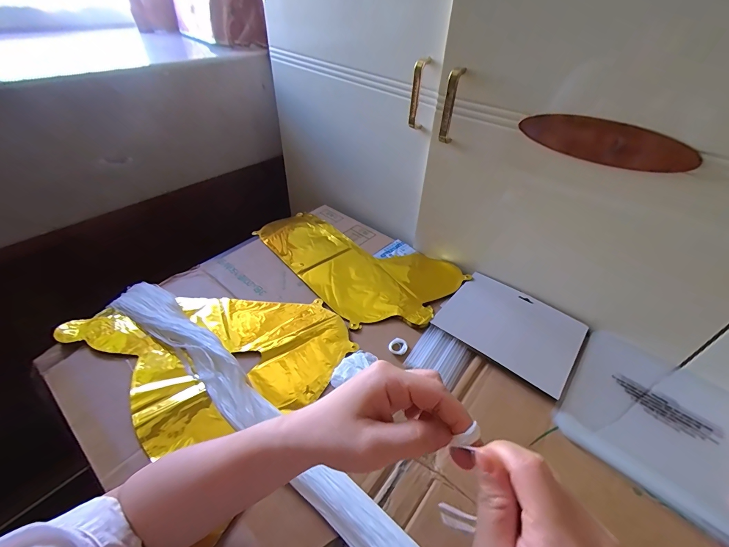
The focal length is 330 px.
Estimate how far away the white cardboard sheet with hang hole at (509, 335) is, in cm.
52.8
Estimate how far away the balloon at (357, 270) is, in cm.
64.3
